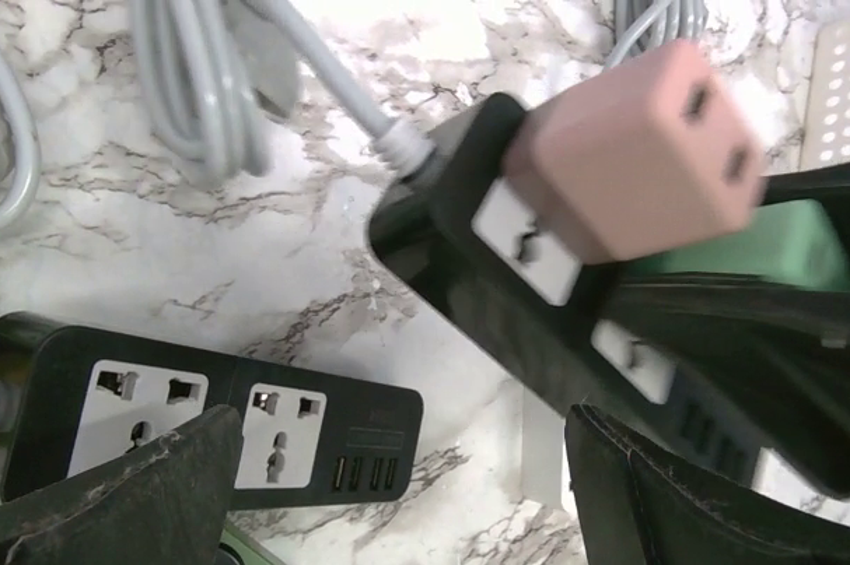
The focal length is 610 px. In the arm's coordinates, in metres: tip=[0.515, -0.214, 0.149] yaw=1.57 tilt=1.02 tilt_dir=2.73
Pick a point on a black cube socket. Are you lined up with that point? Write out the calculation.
Black cube socket: at (114, 385)
Going straight down, the gripper lands at: (300, 401)
Error right in the image ≈ -0.059 m
Error up in the image ≈ 0.008 m
Image right, in the arm's axes = (cos(yaw), sin(yaw)) = (cos(1.57), sin(1.57)) = (0.001, 1.000)
Image up, in the arm's axes = (-sin(yaw), cos(yaw)) = (-1.000, 0.001)
Move = error right · image right + error up · image up = -0.059 · (0.001, 1.000) + 0.008 · (-1.000, 0.001) = (-0.008, -0.059) m
New position = tip + move = (0.515, -0.214) + (-0.008, -0.059) = (0.507, -0.273) m
Distance to move = √((-0.008)² + (-0.059)²) = 0.060 m
Lined up (within 0.02 m)? 0.060 ≥ 0.02, so no
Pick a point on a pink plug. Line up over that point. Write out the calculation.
Pink plug: at (633, 160)
Going straight down, the gripper lands at: (300, 401)
Error right in the image ≈ 0.029 m
Error up in the image ≈ 0.057 m
Image right, in the arm's axes = (cos(yaw), sin(yaw)) = (cos(1.57), sin(1.57)) = (0.001, 1.000)
Image up, in the arm's axes = (-sin(yaw), cos(yaw)) = (-1.000, 0.001)
Move = error right · image right + error up · image up = 0.029 · (0.001, 1.000) + 0.057 · (-1.000, 0.001) = (-0.057, 0.029) m
New position = tip + move = (0.515, -0.214) + (-0.057, 0.029) = (0.458, -0.185) m
Distance to move = √((-0.057)² + 0.029²) = 0.064 m
Lined up before the move (within 0.02 m)? 0.064 ≥ 0.02, so no
